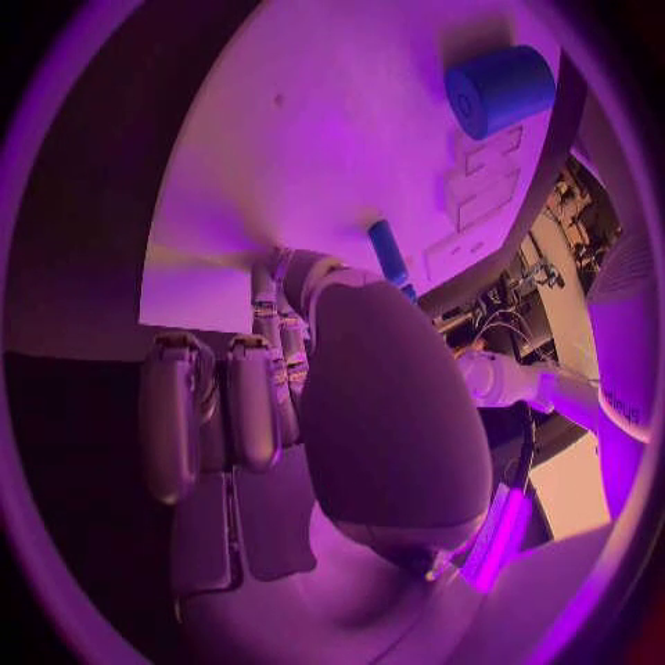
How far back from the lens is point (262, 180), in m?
0.080 m
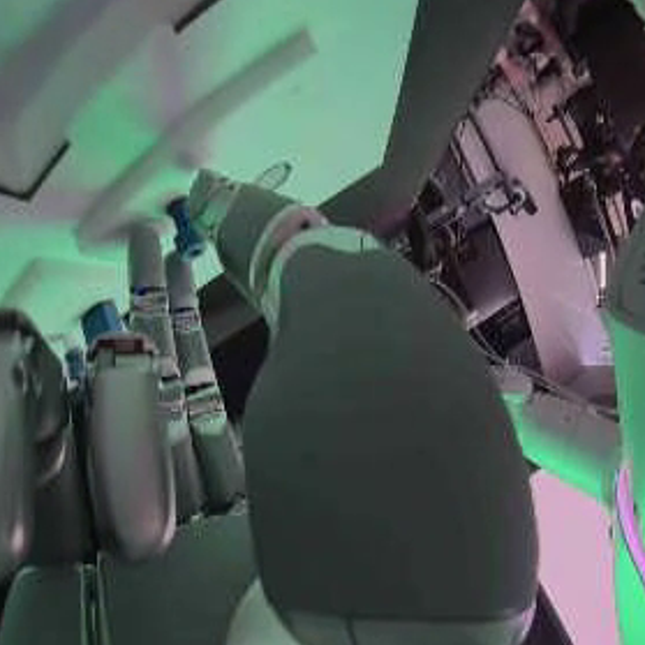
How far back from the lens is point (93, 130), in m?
0.067 m
